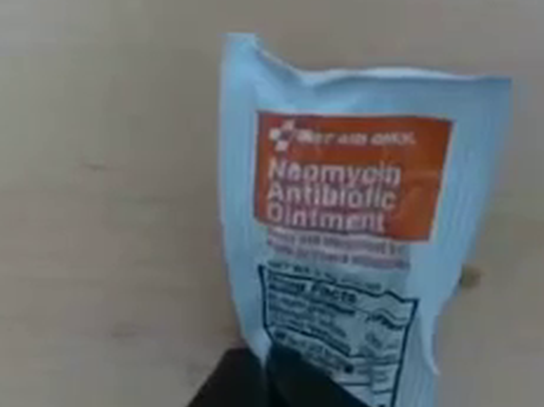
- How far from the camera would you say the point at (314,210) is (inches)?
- 3.9 inches
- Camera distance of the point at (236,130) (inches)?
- 3.8 inches
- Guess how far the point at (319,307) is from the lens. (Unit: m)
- 0.102 metres
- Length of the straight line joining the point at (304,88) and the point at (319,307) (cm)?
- 2.9 centimetres
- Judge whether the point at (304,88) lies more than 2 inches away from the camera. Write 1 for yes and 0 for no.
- 1
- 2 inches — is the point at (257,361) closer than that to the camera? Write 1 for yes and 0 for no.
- 0
